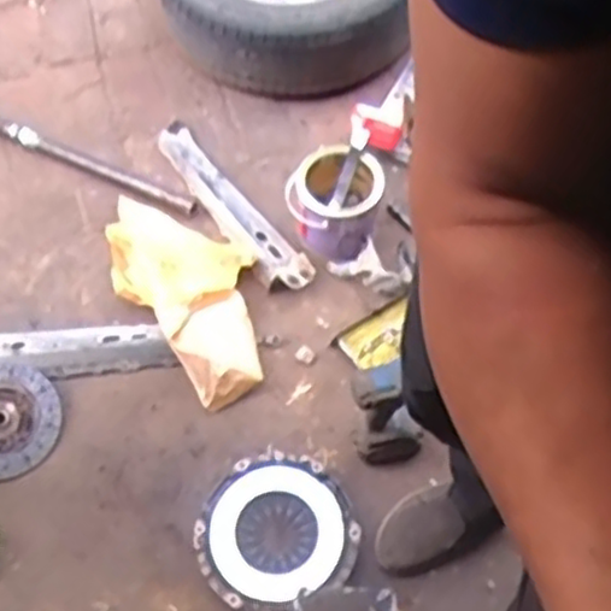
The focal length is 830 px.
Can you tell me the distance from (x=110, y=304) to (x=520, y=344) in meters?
1.249

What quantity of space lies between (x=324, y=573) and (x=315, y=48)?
3.540 feet

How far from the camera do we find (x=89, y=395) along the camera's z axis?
4.722 ft

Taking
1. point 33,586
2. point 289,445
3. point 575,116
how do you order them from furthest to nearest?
1. point 289,445
2. point 33,586
3. point 575,116

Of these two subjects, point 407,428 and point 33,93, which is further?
point 33,93

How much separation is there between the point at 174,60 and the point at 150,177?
33.6cm

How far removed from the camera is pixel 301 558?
4.275ft

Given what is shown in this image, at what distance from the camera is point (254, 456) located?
136.2cm

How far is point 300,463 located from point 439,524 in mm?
237

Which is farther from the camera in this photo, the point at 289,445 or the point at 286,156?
the point at 286,156

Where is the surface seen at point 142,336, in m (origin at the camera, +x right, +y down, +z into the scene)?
(-0.293, 0.057, 1.477)

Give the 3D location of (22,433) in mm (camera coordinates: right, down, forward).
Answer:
(-484, 218, 1391)

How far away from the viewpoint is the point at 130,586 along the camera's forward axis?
4.229ft

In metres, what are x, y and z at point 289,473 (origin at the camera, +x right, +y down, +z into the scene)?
(-0.026, 0.271, 1.334)

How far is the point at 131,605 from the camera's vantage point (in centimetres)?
127.5

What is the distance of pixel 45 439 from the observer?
1.395m

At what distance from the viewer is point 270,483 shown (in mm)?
1336

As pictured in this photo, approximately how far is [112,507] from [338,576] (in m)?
0.385

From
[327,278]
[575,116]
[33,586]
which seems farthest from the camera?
[327,278]

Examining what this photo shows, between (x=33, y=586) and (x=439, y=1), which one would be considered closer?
(x=439, y=1)

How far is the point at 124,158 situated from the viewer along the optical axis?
5.793 ft

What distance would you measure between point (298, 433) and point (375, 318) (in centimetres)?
25.5

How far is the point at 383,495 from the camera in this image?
1353mm
